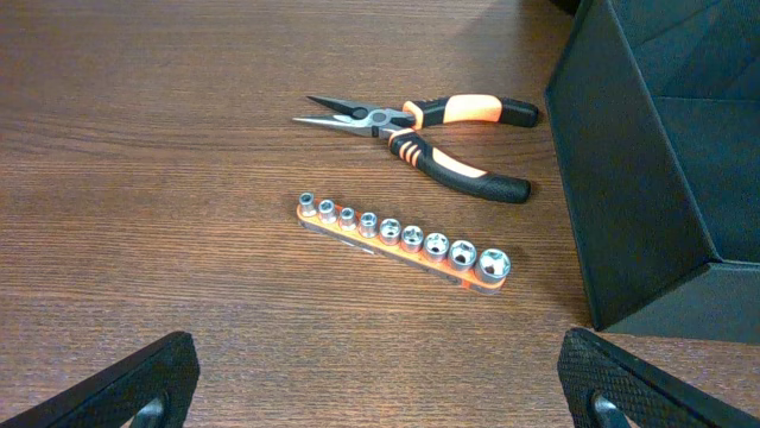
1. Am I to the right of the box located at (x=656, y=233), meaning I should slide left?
No.
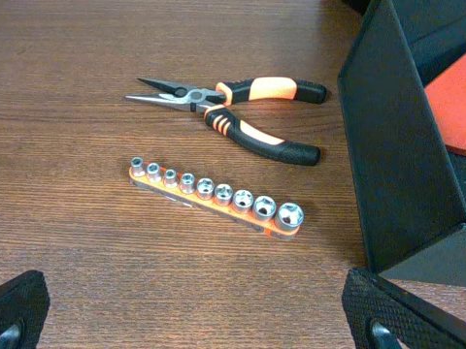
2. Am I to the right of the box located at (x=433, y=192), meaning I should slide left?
No.
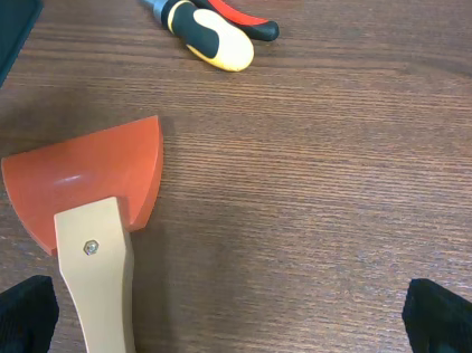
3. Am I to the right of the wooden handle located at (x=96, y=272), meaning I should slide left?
Yes.
